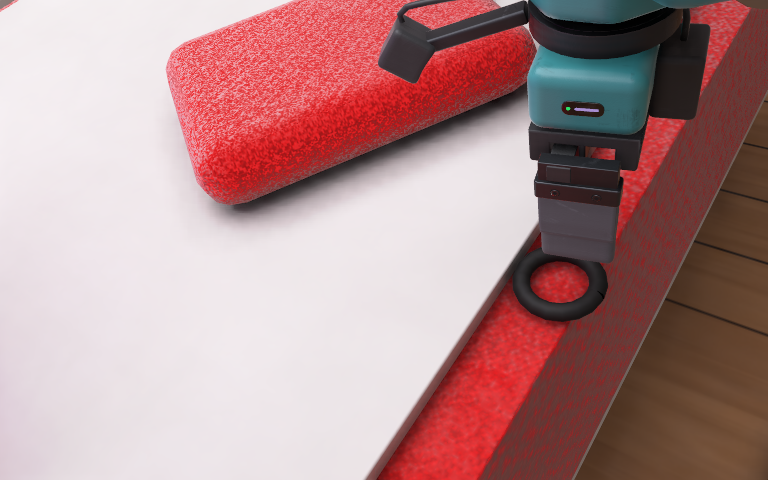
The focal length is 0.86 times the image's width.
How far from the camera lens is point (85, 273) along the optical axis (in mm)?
523

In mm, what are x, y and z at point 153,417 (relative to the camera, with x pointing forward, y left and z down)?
(421, 147, 113)

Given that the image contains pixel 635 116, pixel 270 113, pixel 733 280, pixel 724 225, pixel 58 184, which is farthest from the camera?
pixel 724 225

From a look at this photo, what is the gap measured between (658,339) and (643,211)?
21.48 inches

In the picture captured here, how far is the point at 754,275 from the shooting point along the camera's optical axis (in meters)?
1.01

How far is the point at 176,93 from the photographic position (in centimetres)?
58.0

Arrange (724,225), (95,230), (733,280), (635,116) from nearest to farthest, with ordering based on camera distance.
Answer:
(635,116) → (95,230) → (733,280) → (724,225)

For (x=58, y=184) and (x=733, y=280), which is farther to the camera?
(x=733, y=280)

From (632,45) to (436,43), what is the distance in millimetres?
97

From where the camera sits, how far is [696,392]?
91.1 centimetres

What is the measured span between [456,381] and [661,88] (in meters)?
0.21

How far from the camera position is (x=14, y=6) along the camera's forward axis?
91.0cm

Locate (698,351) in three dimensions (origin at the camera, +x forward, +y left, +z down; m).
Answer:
(0.950, -0.453, 0.160)

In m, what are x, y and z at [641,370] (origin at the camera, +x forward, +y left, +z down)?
(0.948, -0.370, 0.187)

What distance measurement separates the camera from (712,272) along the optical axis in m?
1.03

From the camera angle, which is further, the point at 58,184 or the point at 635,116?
the point at 58,184

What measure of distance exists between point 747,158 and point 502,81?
33.30 inches

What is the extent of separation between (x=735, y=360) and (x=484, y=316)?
662mm

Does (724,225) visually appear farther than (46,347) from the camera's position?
Yes

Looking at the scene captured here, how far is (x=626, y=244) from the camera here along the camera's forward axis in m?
0.49

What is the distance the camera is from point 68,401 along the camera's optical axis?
44.3 cm

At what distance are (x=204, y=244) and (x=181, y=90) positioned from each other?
0.483ft

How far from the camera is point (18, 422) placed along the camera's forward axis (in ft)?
1.44
